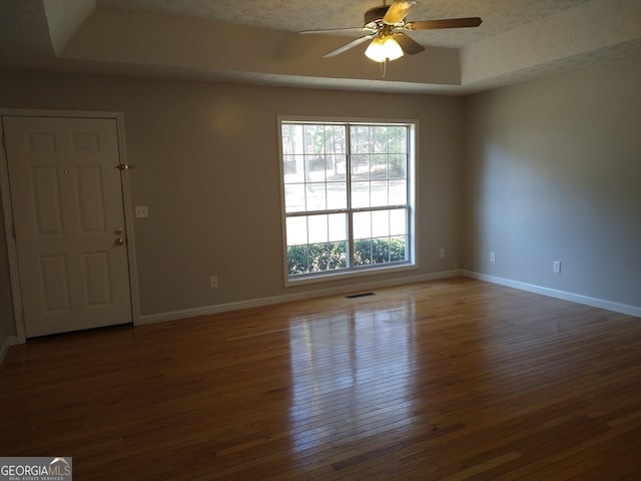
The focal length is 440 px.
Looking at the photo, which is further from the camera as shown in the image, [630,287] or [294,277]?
[294,277]

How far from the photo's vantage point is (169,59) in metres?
3.82

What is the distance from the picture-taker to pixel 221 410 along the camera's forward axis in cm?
272

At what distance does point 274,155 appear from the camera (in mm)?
4902

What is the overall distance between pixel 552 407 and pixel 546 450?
47 centimetres

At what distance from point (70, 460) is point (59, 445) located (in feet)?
0.63

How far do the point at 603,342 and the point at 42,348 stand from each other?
4798 mm

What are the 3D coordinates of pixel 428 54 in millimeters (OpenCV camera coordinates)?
(1198, -2067, 4871)

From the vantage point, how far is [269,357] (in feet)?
11.6

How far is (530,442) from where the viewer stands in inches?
89.5

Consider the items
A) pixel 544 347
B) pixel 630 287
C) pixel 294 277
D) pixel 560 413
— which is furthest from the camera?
pixel 294 277

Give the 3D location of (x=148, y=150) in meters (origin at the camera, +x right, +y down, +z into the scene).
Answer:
(-1.71, -0.89, 4.35)

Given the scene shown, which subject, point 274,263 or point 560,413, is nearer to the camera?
point 560,413

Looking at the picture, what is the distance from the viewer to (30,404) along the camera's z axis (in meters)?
2.86

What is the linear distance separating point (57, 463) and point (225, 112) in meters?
3.46

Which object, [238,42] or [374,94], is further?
[374,94]

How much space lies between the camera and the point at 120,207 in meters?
4.30

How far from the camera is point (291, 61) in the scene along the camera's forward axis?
13.9 feet

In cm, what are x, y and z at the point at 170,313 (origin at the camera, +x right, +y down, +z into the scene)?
(-157, 76, 459)

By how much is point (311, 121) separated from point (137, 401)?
345 centimetres

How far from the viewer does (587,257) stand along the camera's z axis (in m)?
4.58

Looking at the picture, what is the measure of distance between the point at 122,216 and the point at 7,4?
7.18 feet

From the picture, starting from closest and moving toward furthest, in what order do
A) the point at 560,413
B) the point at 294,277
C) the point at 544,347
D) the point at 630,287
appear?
the point at 560,413, the point at 544,347, the point at 630,287, the point at 294,277
